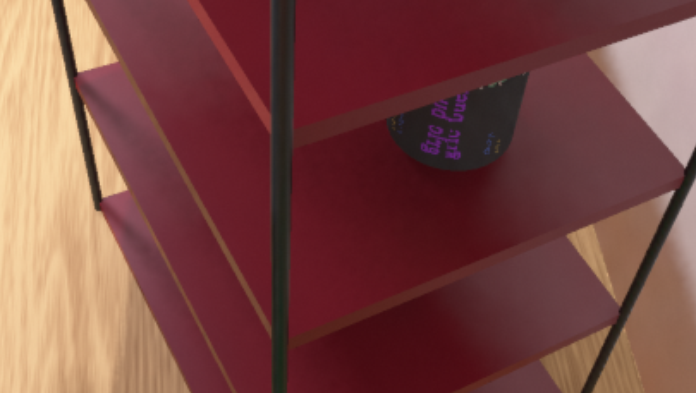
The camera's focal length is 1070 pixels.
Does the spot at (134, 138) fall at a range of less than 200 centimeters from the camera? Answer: yes
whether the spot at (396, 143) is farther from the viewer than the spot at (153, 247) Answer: no
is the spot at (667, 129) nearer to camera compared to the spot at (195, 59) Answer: no
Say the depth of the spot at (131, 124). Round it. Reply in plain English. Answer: The range from the camera to the spot at (131, 124) is 88 centimeters.
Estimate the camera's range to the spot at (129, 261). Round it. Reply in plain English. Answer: Measured from the camera, the spot at (129, 261) is 100 centimeters away.
